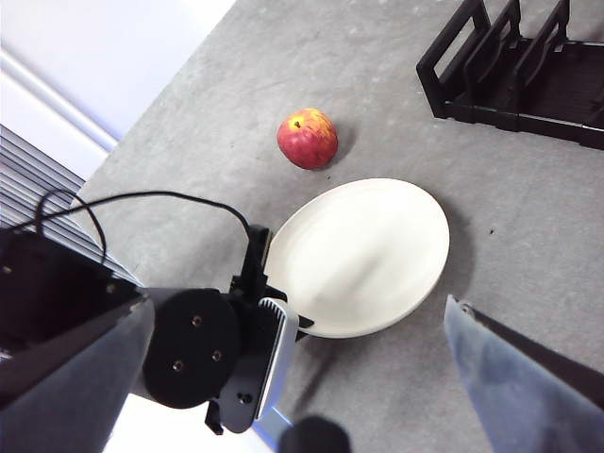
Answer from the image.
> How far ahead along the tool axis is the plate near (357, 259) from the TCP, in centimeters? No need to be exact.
29
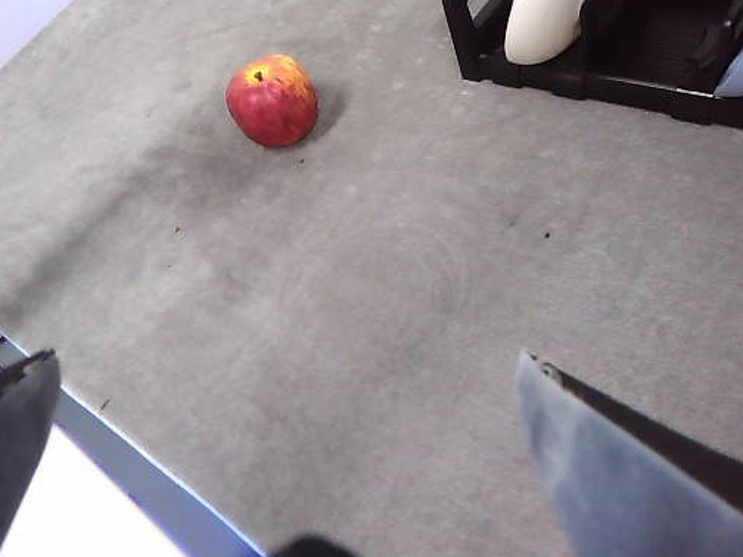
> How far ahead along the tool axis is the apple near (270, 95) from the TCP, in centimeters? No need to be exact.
42
